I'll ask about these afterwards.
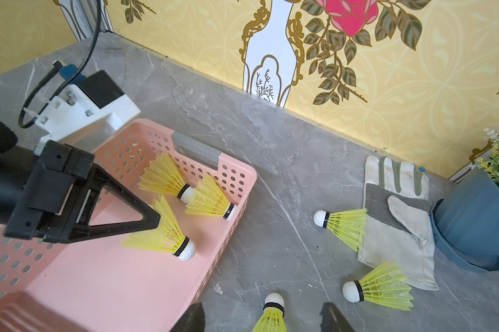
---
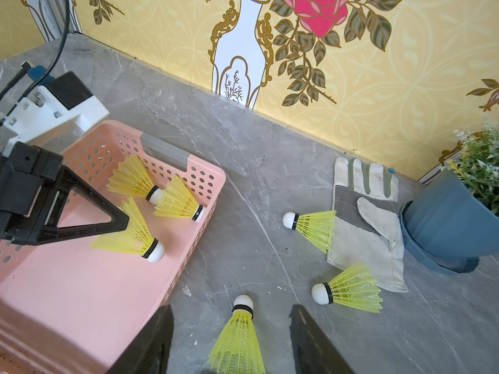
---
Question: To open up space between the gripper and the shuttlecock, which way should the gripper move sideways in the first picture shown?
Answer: left

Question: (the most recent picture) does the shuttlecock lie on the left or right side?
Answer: right

